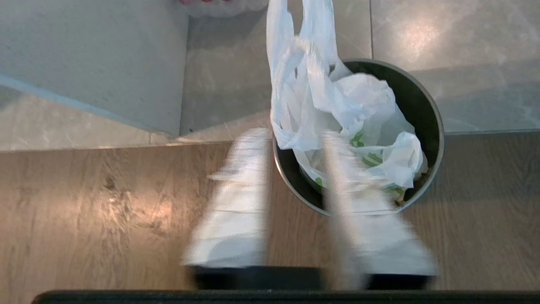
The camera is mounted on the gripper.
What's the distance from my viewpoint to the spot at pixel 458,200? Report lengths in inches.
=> About 21.6 inches.
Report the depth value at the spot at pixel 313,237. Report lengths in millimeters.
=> Its depth is about 616 millimeters.
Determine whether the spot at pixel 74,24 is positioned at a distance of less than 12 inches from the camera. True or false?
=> false
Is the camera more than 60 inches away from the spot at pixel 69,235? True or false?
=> false
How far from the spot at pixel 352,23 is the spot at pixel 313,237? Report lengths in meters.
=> Estimated: 0.531 meters.
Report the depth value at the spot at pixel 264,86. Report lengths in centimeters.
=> Around 71.8 centimeters.
